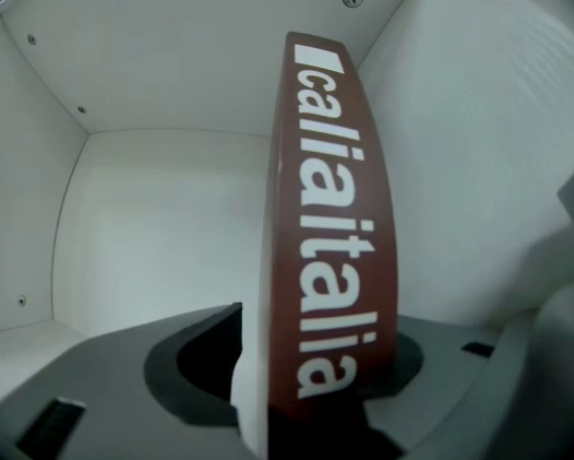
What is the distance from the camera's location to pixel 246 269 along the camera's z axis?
0.180m

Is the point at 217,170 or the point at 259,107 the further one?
the point at 217,170

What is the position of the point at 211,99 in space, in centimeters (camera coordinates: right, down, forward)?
(-8.4, -14.3, 14.2)

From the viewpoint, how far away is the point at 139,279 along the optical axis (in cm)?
14.4

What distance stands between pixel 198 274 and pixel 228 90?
0.200 m

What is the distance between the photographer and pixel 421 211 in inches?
3.59

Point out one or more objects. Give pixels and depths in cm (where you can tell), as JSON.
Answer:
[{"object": "book", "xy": [334, 214]}, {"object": "shelf", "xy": [154, 214], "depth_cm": 15.7}]

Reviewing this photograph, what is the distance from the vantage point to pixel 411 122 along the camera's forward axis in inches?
3.60

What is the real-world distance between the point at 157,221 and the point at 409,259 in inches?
9.41

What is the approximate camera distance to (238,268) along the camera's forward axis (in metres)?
0.178

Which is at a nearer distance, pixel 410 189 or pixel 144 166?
pixel 410 189

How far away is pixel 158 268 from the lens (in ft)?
0.500

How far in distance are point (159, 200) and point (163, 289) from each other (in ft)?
0.328

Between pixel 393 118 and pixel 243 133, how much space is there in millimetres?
177

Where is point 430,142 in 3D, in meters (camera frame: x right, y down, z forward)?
(0.097, -0.057, 0.081)

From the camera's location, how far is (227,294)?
0.171 meters

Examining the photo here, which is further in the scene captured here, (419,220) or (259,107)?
(259,107)

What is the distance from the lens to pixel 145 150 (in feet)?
0.518
